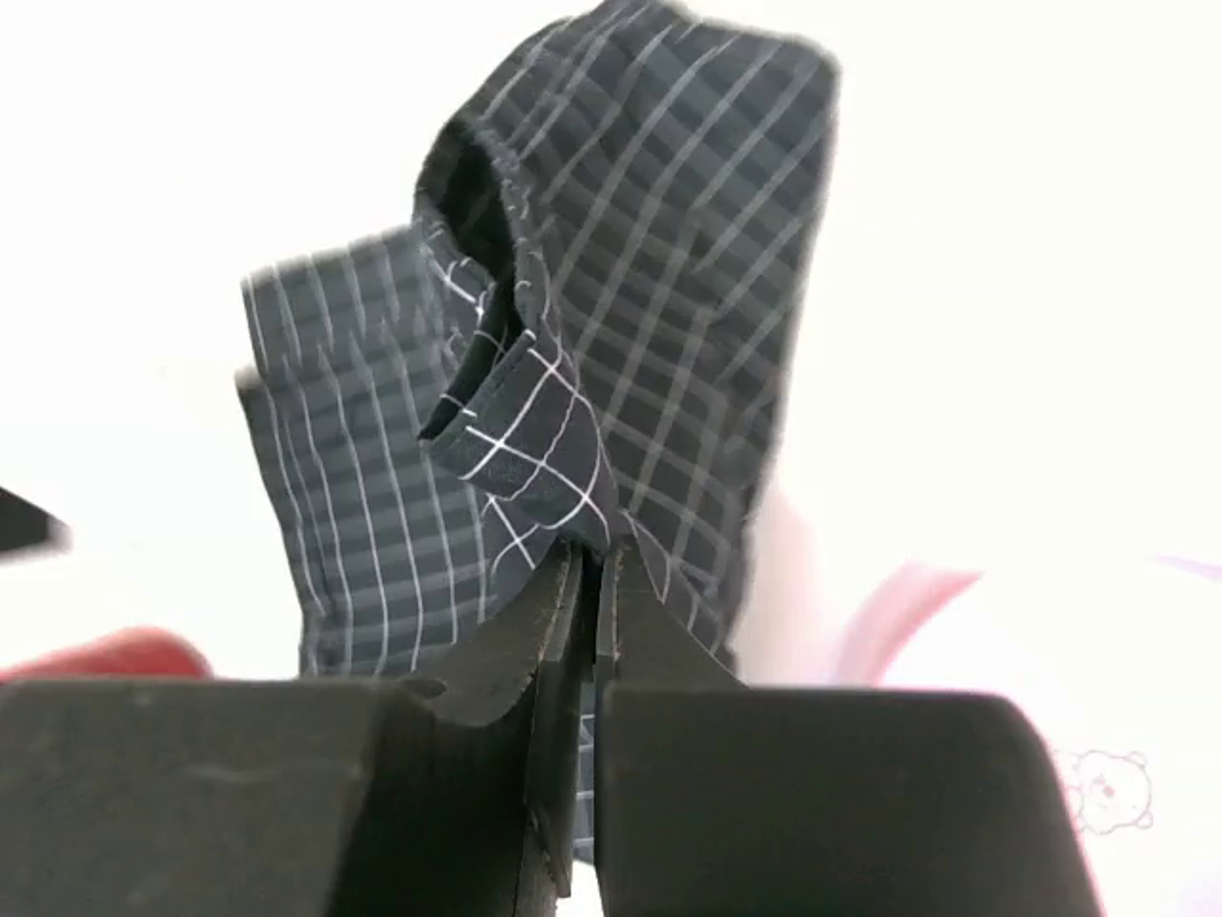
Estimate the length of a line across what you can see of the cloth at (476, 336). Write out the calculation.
Real size ≈ 25.5 cm
Edge pixels: (245, 291), (777, 396)
Size in the image = √((777 − 245)² + (396 − 291)²) = 542 px
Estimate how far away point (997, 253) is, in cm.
30.0
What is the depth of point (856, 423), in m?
0.310
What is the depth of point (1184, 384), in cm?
28.8
